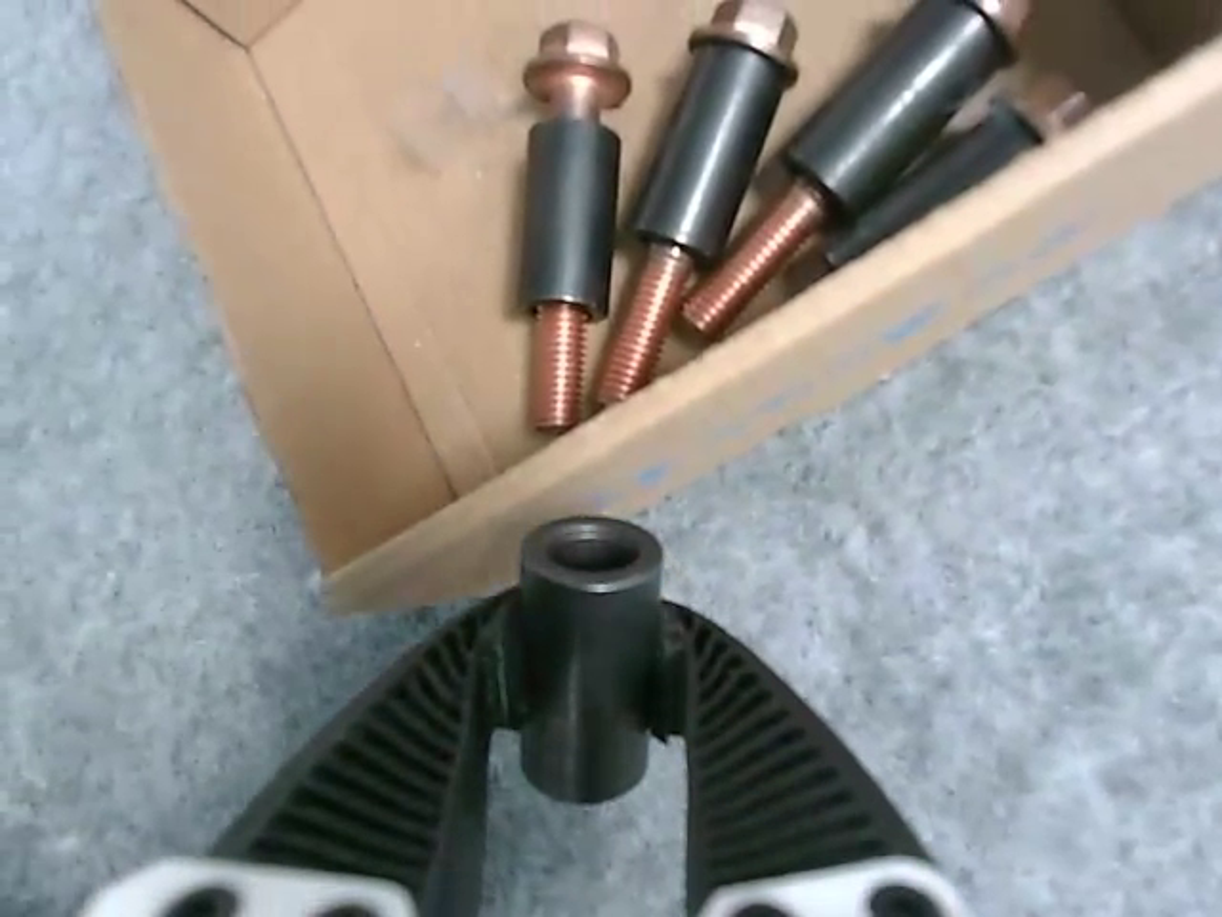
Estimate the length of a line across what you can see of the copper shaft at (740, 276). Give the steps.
True size ≈ 3.0 cm
Edge pixels: (695, 325), (818, 192)
Size in pixels = √((818 − 695)² + (325 − 192)²) = 181 px
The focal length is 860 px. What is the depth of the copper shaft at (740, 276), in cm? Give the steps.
Distance = focal length × true size / size in pixels = 860 × 3.0 / 181 = 14.3 cm
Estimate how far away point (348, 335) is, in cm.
17.3
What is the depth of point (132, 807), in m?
0.193
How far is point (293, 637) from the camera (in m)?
0.184
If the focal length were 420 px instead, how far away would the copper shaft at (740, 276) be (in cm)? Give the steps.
Distance = focal length × true size / size in pixels = 420 × 3.0 / 181 = 7.0 cm
